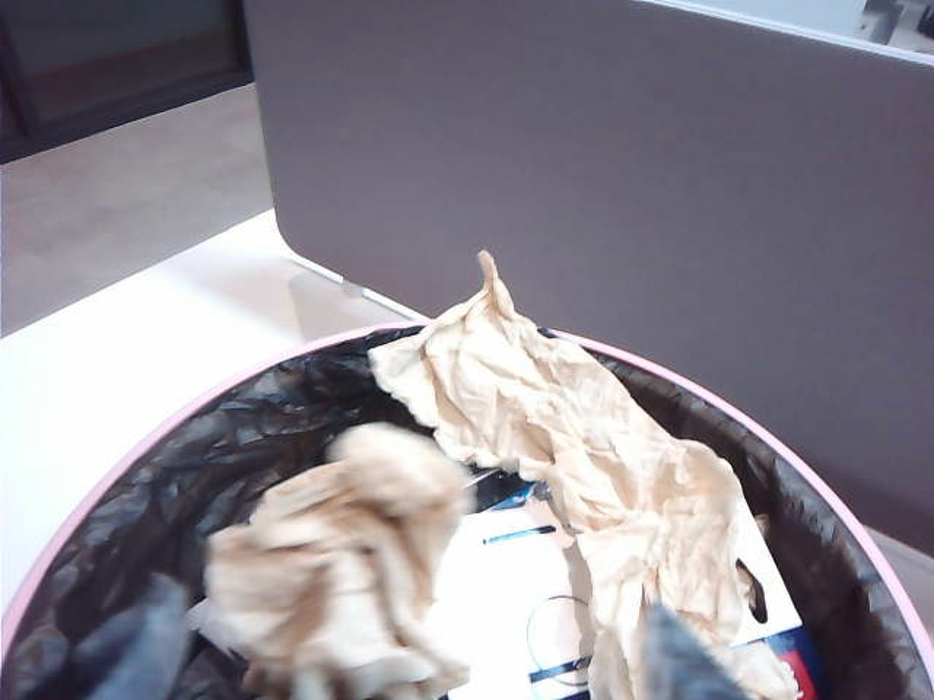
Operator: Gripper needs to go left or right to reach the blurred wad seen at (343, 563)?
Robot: left
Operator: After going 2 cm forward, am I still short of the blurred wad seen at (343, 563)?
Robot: yes
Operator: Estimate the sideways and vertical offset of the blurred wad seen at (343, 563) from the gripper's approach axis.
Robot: 2.3 cm left, 4.3 cm down
